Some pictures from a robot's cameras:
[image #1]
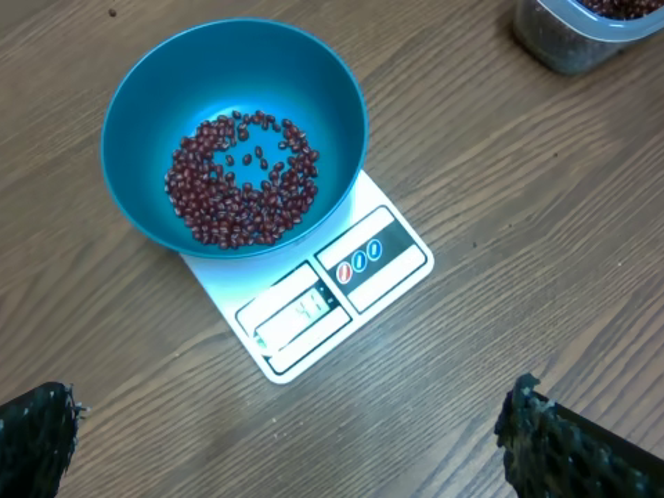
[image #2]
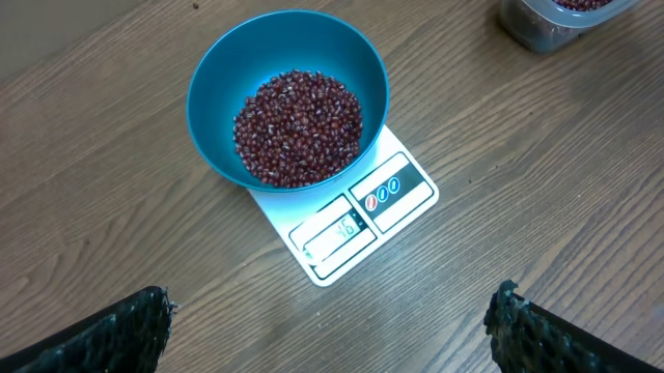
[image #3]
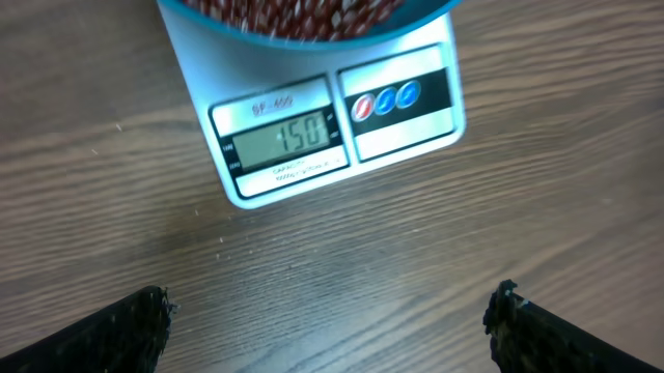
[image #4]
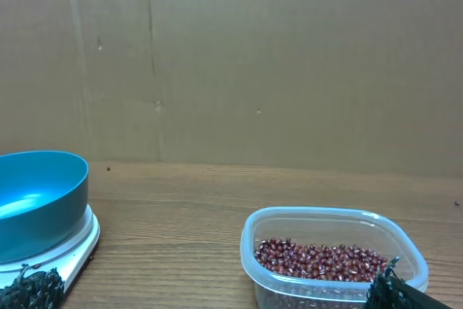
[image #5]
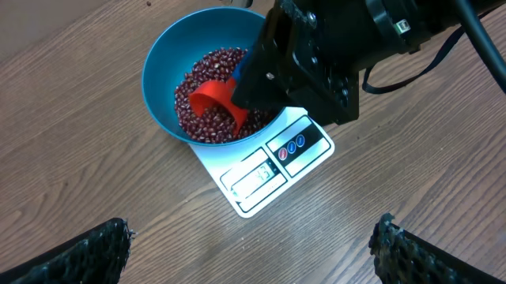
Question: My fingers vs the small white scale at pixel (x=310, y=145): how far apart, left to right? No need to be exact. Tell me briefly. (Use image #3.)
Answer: Probably 13 mm to the left.

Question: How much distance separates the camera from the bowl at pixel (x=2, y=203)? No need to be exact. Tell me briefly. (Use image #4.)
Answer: Looks like 396 mm.

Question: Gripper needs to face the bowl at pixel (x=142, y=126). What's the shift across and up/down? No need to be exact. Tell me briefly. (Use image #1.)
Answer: About 107 mm to the left and 12 mm up.

